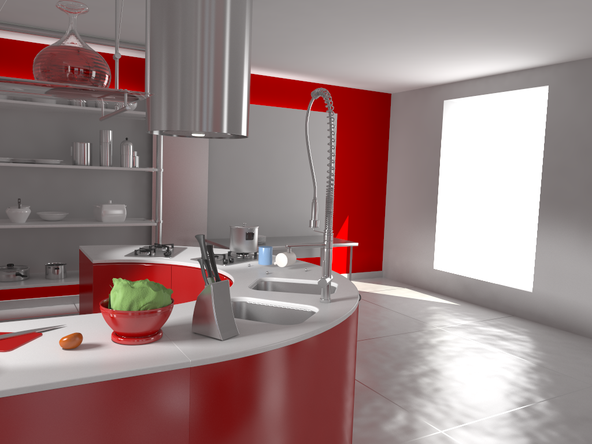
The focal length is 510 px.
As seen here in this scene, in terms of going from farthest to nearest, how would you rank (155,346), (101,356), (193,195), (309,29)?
(193,195) → (309,29) → (155,346) → (101,356)

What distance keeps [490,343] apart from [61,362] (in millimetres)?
3965

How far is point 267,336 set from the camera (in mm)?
1708

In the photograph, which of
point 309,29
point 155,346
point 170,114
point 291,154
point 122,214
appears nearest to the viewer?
point 155,346

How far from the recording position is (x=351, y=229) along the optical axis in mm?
7052

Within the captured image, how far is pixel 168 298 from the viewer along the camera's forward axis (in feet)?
5.34

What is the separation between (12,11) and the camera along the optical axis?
3.98 meters

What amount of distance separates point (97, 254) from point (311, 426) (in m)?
1.96

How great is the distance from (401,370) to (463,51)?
2.90 meters

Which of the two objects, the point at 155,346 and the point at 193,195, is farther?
the point at 193,195

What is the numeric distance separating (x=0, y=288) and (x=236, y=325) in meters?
3.37

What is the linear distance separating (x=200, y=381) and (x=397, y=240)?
5.86m

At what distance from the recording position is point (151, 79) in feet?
9.94

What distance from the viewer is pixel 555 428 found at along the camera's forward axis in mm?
2995

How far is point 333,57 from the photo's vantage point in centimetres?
512

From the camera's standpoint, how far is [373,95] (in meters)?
7.01

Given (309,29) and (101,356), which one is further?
(309,29)

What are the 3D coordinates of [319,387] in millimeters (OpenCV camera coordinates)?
(87, 598, 1857)

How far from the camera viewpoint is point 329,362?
6.25 ft

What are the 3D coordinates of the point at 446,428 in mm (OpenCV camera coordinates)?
(863, 1188, 2948)

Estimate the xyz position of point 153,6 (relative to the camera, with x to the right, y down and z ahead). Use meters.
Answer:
(-0.83, -1.26, 2.98)

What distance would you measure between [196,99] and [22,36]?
111 inches
